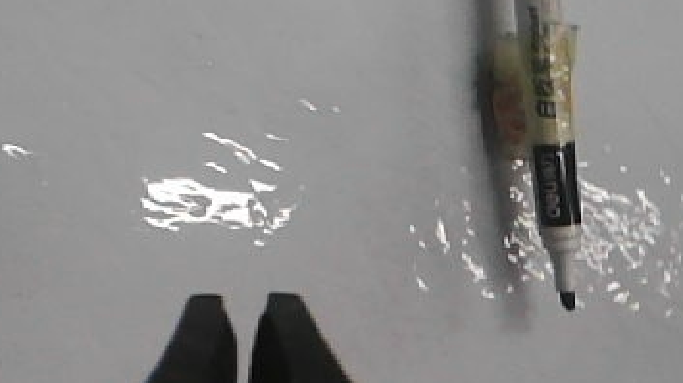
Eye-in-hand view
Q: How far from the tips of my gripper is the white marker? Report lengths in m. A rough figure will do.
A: 0.22 meters
